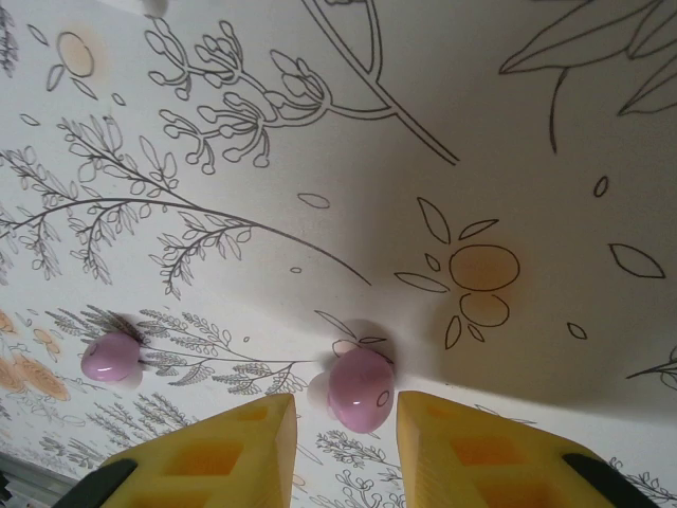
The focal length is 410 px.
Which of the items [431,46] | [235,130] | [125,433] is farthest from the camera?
[125,433]

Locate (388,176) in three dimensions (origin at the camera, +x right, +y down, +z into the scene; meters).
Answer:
(0.009, -0.014, 0.075)

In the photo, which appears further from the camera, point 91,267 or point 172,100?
point 91,267

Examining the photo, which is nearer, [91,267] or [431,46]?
[431,46]

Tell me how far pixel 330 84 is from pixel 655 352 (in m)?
0.076

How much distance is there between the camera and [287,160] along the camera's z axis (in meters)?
0.081

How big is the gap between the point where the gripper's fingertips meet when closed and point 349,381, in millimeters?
6

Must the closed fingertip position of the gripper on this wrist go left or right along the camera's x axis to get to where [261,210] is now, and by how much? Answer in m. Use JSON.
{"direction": "left", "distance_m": 0.019}

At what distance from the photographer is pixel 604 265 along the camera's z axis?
0.229ft

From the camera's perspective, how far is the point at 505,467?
0.061 metres

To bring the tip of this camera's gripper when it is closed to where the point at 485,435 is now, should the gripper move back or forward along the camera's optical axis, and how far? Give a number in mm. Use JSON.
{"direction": "back", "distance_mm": 22}

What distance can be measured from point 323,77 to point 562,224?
0.047 metres

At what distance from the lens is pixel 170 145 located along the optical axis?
9.0 centimetres

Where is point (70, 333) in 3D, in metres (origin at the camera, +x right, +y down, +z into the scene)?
(-0.105, 0.031, 0.158)

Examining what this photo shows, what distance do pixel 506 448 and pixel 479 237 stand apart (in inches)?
1.44

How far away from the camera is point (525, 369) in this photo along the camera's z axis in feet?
0.289

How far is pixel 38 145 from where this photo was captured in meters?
0.105

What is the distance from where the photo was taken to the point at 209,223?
0.098 meters

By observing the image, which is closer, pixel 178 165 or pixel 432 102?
pixel 432 102

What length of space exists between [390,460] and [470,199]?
9.0 centimetres

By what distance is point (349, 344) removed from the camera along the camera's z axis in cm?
10.3

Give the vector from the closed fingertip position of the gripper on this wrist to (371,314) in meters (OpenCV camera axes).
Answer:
(0.006, -0.022, 0.002)

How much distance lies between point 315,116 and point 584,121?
0.043m

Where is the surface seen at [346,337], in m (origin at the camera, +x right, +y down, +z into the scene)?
(0.001, 0.021, 0.102)

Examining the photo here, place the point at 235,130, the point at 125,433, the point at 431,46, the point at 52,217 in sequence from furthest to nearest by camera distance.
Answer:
the point at 125,433 > the point at 52,217 > the point at 235,130 > the point at 431,46

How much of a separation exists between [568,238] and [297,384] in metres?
0.084

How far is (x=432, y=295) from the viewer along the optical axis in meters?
0.086
